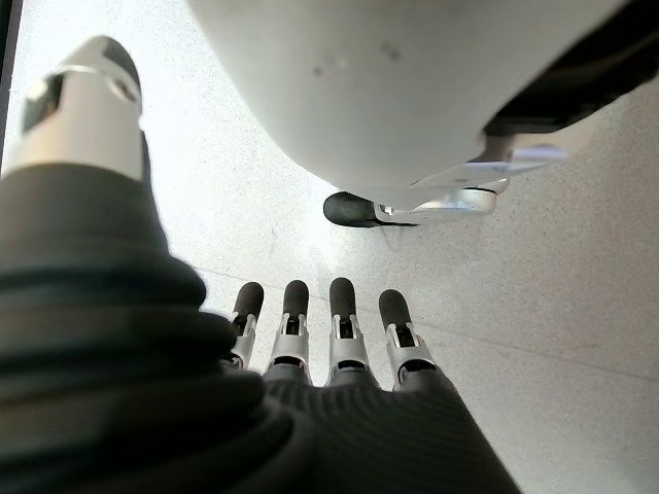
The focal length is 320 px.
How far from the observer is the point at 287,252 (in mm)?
698

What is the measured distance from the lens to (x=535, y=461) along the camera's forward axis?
26.69 inches

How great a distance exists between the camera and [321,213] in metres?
0.688

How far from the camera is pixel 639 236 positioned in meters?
0.645

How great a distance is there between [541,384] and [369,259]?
42.3 cm

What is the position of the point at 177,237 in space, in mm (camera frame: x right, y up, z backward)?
(-284, -18, -709)

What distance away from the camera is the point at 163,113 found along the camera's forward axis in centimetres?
69.3

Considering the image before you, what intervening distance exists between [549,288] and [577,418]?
27.1 cm

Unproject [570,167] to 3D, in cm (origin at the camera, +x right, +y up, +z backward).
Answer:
(51.3, 12.1, -64.7)

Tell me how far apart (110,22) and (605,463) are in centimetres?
136.5

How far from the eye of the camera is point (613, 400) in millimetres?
665

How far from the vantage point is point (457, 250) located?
670mm

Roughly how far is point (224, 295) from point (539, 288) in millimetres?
641

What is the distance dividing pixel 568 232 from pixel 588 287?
4.62 inches

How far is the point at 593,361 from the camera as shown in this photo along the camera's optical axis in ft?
2.182

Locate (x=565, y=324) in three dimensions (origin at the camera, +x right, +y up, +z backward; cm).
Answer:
(51.7, -19.1, -66.5)

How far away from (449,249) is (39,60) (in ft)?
3.048

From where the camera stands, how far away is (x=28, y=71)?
68.1 cm
